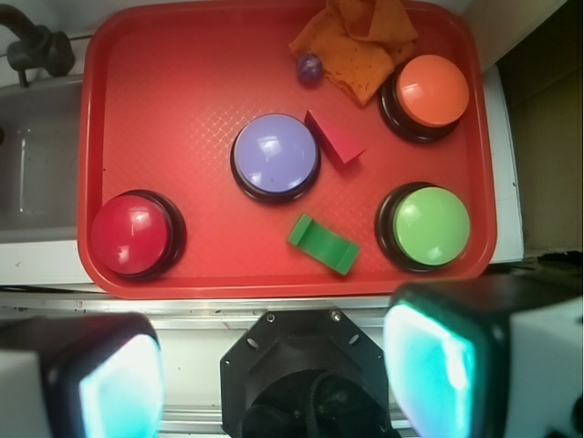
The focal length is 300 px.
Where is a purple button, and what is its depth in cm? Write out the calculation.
Location: (274, 158)
Edge pixels: (275, 113), (275, 203)
Size in pixels = 203 - 113 = 90 px
Real size ≈ 8.1 cm
Distance = focal length * real size / size in pixels = 300 * 8.1 / 90 = 27.0 cm
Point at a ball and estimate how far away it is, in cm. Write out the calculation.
Location: (311, 68)
Edge pixels: (309, 55), (309, 88)
Size in pixels = 88 - 55 = 33 px
Real size ≈ 3.2 cm
Distance = focal length * real size / size in pixels = 300 * 3.2 / 33 = 29.1 cm
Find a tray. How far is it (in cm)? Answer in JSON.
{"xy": [165, 109], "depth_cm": 30.1}
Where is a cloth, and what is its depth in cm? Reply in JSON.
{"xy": [361, 45], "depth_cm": 28.9}
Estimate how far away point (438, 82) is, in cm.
27.1
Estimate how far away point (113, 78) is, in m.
0.303
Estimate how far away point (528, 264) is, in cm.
29.7
